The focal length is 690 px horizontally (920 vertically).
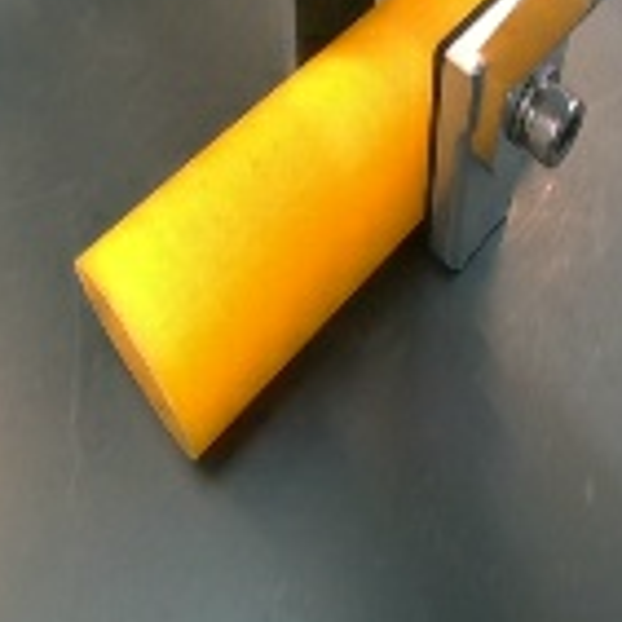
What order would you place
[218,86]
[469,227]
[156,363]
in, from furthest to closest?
[218,86]
[469,227]
[156,363]

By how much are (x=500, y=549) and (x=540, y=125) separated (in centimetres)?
5.3

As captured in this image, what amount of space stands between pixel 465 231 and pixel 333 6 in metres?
0.044

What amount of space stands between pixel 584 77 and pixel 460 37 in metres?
0.067

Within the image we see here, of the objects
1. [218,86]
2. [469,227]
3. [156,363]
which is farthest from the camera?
[218,86]

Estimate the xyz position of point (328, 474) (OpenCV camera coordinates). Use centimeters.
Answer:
(0.3, 2.1, 12.1)

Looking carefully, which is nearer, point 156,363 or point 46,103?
point 156,363

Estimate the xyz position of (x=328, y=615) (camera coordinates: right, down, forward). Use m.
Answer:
(0.003, 0.037, 0.111)

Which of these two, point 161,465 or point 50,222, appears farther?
point 50,222

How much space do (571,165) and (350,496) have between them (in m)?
0.075

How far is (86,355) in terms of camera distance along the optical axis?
135 mm

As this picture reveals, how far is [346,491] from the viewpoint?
12.0 centimetres

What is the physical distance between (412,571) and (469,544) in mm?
10

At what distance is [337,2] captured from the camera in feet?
0.454

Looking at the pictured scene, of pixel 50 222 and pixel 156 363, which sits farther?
pixel 50 222

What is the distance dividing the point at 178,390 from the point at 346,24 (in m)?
0.069

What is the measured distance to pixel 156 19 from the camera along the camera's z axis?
6.89 inches

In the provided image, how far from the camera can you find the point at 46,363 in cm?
13.4

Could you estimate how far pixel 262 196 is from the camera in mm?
116

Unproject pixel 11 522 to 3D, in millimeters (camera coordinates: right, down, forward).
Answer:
(-51, 27, 122)

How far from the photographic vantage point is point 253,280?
114 mm

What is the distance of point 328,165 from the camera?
0.394ft

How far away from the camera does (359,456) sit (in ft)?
0.400
